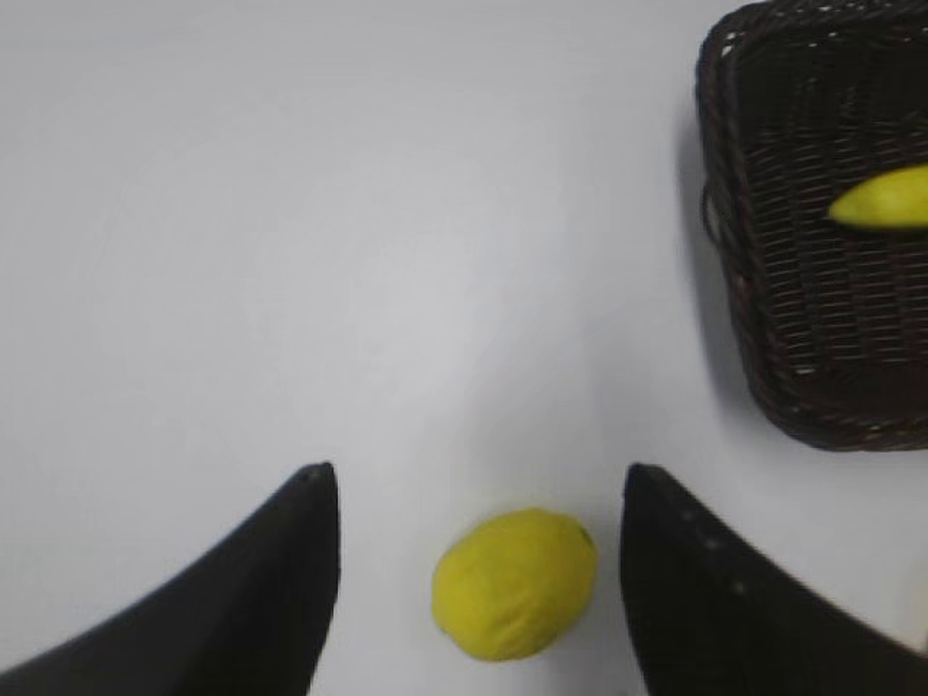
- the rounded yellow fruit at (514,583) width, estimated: 82 mm
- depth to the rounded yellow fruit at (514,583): 334 mm
